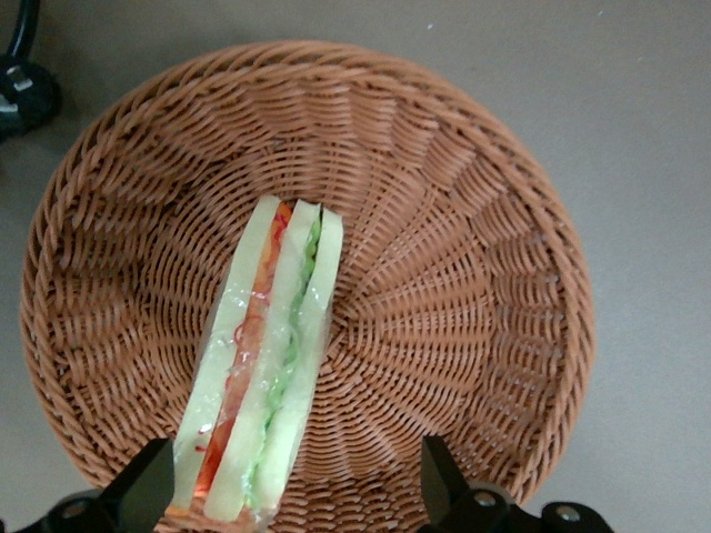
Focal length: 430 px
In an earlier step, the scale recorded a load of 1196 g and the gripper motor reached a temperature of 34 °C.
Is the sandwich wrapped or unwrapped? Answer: Wrapped in clear film
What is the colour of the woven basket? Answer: Reddish brown
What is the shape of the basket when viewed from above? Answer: Round
how far away is the basket @ 467,278 from the sandwich @ 267,355
[mm] Answer: 124 mm.
The sandwich @ 267,355 or the surface at 49,438: which one is nearer the camera? Answer: The sandwich @ 267,355.
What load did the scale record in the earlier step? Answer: The scale recorded a load of 1196 g.
